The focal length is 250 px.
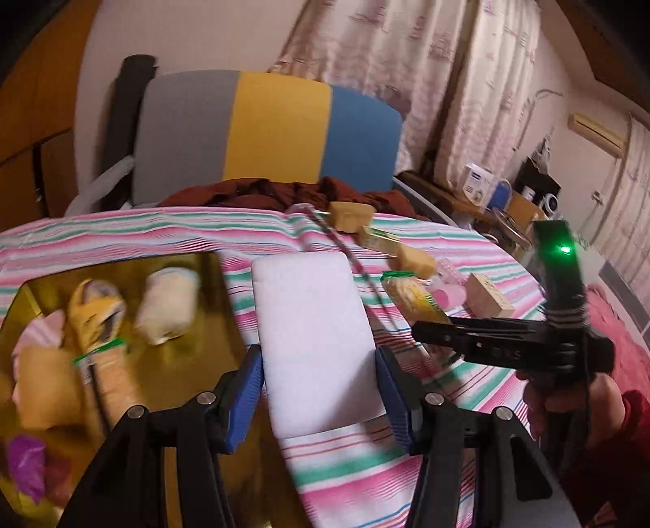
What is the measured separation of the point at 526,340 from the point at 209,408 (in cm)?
17.4

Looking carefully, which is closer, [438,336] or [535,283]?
[438,336]

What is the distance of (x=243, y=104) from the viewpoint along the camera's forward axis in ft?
2.346

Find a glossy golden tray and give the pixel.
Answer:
(191, 366)

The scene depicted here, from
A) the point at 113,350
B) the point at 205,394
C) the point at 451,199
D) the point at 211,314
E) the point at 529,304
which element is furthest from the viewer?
the point at 451,199

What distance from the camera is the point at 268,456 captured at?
14.8 centimetres

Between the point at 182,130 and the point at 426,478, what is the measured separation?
1026 millimetres

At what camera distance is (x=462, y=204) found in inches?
42.18

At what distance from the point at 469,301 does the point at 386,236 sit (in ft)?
0.619

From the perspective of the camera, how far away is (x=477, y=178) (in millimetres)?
1012

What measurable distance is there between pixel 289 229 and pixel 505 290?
1.737ft

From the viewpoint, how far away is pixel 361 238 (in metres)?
0.433

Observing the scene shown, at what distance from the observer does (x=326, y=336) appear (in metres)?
0.116

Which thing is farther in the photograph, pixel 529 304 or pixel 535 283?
pixel 535 283

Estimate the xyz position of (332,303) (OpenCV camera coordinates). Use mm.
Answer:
(6, 10, 124)

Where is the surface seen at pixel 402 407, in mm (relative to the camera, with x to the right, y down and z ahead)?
(28, 43, 75)

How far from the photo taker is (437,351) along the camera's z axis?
0.204m

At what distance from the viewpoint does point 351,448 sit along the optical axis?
0.163 m

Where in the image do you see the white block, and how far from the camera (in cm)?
[313,341], 11.4 cm
